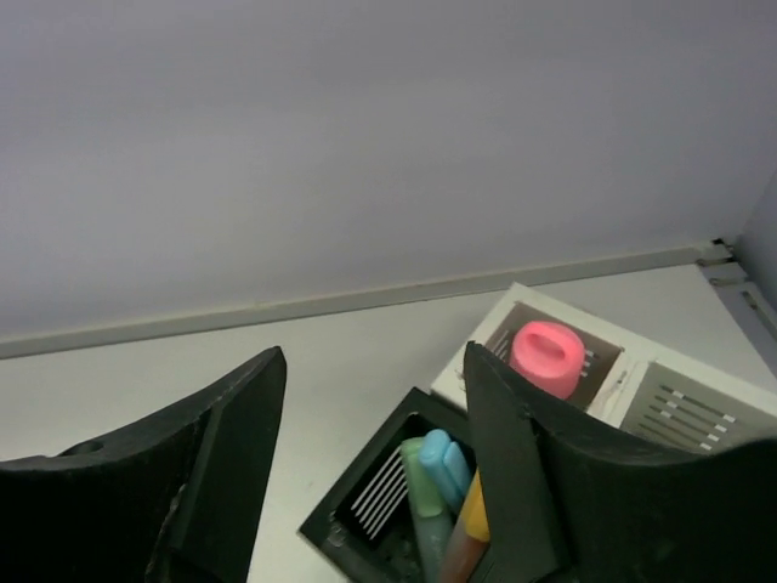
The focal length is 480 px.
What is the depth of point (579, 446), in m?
0.073
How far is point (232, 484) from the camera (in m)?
0.098
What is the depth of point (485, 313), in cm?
48.6
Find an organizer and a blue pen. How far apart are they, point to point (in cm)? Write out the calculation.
Organizer: at (644, 388), depth ≈ 29.8 cm
Blue pen: at (441, 456), depth ≈ 25.8 cm
Gap across the image ≈ 13.4 cm
Depth gap = 29.8 - 25.8 = 4.0 cm
Distance = √(gap across the image² + depth gap²) = √(13.4² + 4.0²) = 14.0 cm
